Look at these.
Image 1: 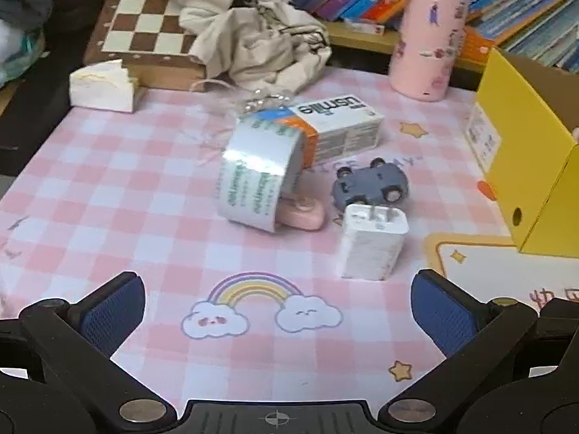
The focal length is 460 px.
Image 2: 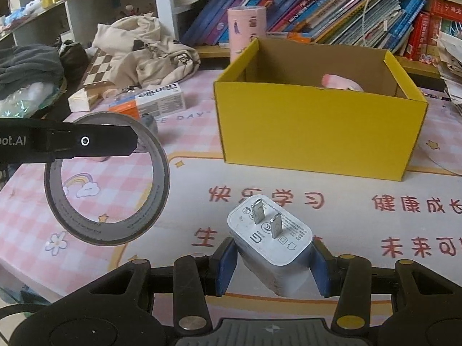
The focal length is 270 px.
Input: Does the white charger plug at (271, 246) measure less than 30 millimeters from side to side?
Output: no
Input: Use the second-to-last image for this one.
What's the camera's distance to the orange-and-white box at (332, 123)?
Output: That's 436 millimeters.
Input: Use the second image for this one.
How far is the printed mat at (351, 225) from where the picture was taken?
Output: Looks like 284 millimeters.
